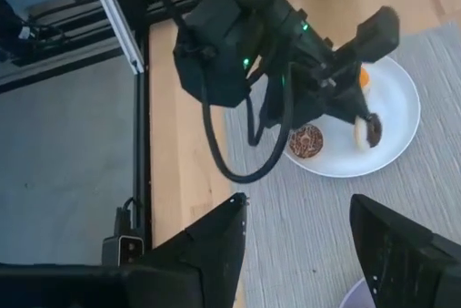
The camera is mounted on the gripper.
Operator: How far is it, along the gripper's heading, from the fingertips to the mini dark brown donut at [306, 140]? [centimetres]
Robot: 28.4 cm
Operator: The mini dark brown donut at [306, 140] sideways from the fingers: how far? [centimetres]
Robot: 3.4 cm right
